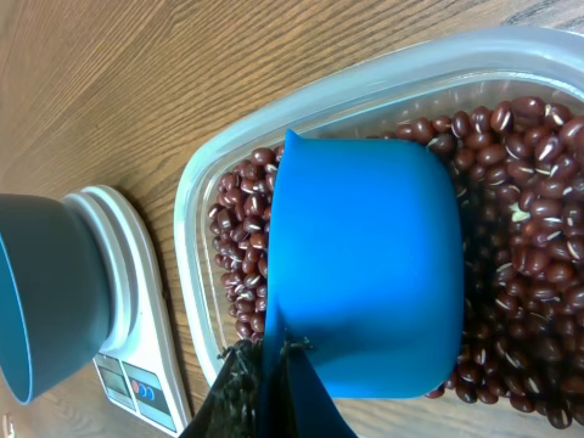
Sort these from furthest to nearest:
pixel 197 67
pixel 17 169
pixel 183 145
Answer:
pixel 17 169
pixel 183 145
pixel 197 67

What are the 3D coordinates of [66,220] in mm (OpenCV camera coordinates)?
(-170, 1, 291)

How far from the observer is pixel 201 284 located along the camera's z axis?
0.166m

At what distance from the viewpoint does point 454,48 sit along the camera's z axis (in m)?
0.084

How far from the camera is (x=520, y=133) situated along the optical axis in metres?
0.103

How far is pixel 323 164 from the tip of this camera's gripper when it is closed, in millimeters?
51

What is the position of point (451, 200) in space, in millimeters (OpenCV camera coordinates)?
(42, -5, 104)

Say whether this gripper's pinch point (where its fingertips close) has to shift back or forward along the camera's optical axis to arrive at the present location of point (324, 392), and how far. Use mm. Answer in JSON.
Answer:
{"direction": "back", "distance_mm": 27}

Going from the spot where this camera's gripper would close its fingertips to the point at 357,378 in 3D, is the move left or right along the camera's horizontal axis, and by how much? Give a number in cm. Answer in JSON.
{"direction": "right", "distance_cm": 1.9}

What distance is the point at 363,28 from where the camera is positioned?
0.572 feet

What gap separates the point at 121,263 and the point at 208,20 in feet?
0.607

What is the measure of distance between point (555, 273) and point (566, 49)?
57mm

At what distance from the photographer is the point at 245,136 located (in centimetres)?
13.0

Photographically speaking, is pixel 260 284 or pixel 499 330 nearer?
pixel 499 330

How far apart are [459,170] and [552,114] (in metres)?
0.026

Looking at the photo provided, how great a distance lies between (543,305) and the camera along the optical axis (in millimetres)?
109

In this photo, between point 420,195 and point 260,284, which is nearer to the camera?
point 420,195

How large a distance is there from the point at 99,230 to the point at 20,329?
14.9 centimetres

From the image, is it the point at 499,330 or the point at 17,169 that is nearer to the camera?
the point at 499,330

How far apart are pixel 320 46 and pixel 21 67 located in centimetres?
46.8

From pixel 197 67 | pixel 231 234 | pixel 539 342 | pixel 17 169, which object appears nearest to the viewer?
pixel 539 342

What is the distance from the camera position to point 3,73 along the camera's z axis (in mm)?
537

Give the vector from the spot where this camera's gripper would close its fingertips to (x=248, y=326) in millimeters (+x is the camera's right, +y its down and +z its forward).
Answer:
(-14, 8, 62)

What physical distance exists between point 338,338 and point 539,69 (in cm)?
7.0

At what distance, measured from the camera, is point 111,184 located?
14.14 inches

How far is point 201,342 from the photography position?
0.165 meters

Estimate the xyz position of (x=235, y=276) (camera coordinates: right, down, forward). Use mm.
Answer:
(-22, 22, 152)
